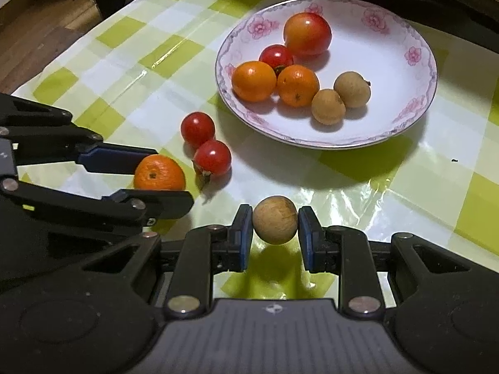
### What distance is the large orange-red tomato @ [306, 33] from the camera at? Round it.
25 cm.

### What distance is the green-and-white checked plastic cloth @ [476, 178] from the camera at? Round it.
20 cm.

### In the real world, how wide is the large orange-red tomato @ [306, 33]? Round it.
4 cm.

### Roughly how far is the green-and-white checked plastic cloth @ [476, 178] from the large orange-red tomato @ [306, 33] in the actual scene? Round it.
18 cm.

